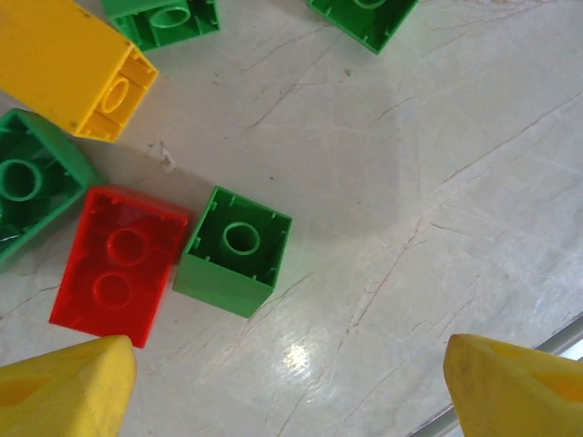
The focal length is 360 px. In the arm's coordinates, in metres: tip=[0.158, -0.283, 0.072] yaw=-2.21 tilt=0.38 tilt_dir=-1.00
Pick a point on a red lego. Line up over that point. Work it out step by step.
Red lego: at (118, 264)
Going straight down, the gripper lands at: (269, 291)
Error right in the picture ≈ -0.052 m
Error up in the picture ≈ 0.019 m
Picture right, in the arm's axes = (cos(yaw), sin(yaw)) = (cos(-2.21), sin(-2.21)) = (-0.597, -0.803)
Picture up, in the arm's axes = (-sin(yaw), cos(yaw)) = (0.803, -0.597)
Move = error right × picture right + error up × picture up = -0.052 × (-0.597, -0.803) + 0.019 × (0.803, -0.597) = (0.046, 0.030) m
Goal = tip + move = (0.158, -0.283) + (0.046, 0.030) = (0.204, -0.253) m
Length of the move = √(0.046² + 0.030²) = 0.055 m
Already lined up (within 0.02 m)? 0.055 ≥ 0.02, so no
